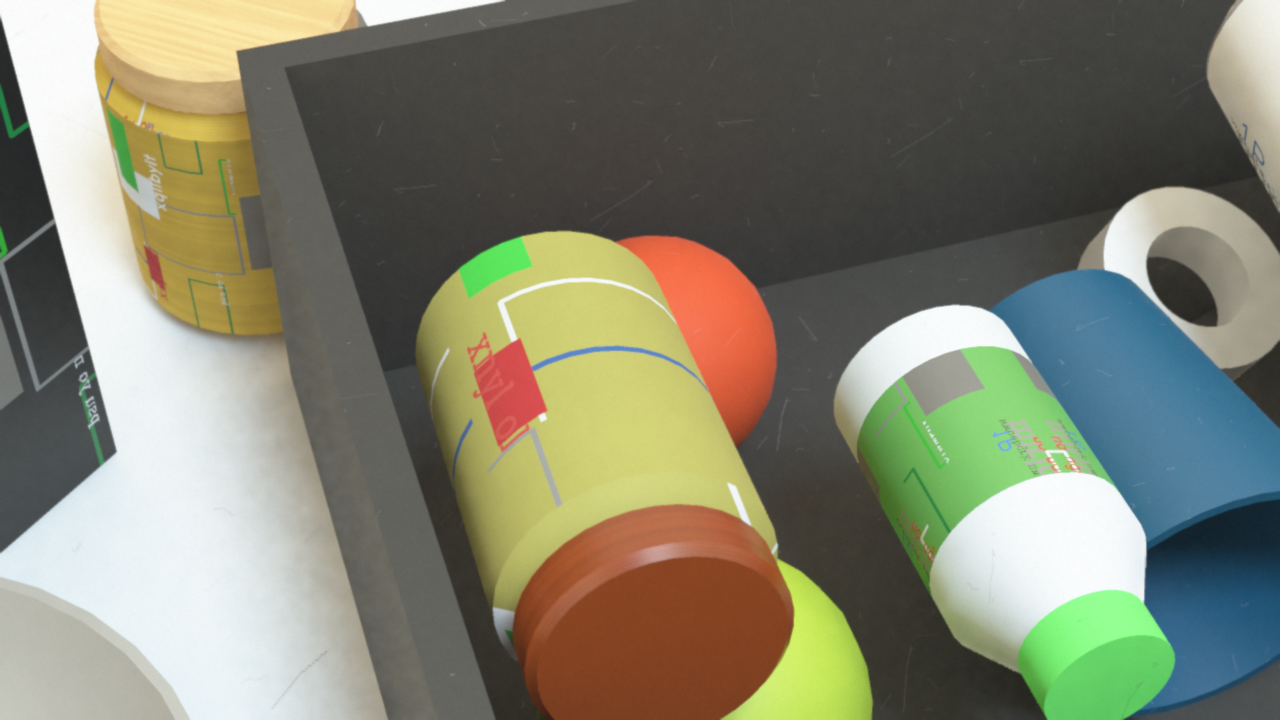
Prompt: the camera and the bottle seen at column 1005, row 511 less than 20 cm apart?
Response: nope

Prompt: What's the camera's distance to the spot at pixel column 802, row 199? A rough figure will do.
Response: 62 cm

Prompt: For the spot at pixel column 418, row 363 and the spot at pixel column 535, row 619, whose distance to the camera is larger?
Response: the spot at pixel column 418, row 363

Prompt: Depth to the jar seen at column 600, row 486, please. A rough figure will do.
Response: 41 cm

